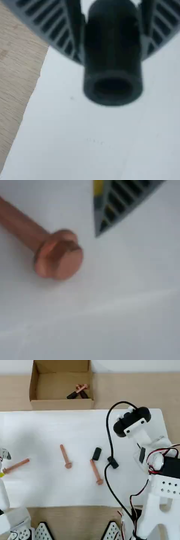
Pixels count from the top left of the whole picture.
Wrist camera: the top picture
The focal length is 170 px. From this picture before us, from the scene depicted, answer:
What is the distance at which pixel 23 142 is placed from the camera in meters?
0.236

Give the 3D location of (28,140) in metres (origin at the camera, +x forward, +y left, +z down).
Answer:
(0.237, 0.083, 0.069)

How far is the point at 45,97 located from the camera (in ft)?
0.787

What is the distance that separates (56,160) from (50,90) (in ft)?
0.324

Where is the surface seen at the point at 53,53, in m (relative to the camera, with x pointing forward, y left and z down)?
(0.242, 0.051, -0.051)

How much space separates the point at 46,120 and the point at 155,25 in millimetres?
212

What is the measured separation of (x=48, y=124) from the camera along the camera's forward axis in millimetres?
240

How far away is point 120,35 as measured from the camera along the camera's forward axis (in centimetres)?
6.2

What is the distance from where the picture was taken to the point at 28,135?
0.777 ft

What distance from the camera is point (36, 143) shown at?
0.238 metres

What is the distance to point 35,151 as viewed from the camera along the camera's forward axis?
23.8cm

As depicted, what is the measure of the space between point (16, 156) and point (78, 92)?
12.0cm

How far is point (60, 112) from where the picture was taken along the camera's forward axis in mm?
242
